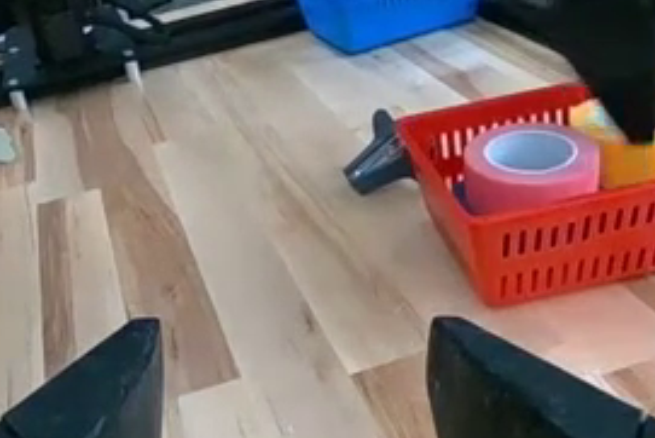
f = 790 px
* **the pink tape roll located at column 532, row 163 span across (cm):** 5.8
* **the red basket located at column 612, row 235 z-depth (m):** 0.341
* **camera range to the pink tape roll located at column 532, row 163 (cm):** 36.9
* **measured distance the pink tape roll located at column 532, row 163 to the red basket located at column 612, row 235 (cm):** 5.0
